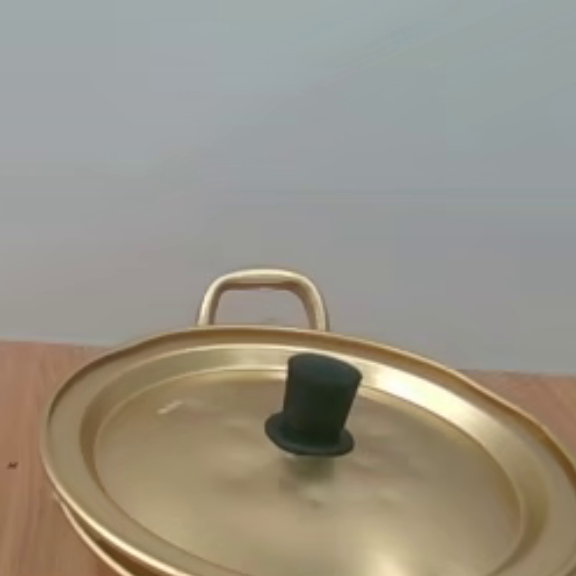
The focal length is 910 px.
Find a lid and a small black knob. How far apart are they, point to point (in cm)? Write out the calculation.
Lid: pixel (305, 474), depth ~ 26.3 cm
Small black knob: pixel (321, 384), depth ~ 26.5 cm
Offset in the image plane ~ 2.7 cm
Depth offset = 26.5 - 26.3 = 0.2 cm
Total distance = sqrt(offset in the image plane**2 + depth offset**2) = sqrt(2.7**2 + 0.2**2) = 2.7 cm
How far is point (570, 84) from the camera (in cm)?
42.2
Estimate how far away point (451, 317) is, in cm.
48.5
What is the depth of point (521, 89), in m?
0.42
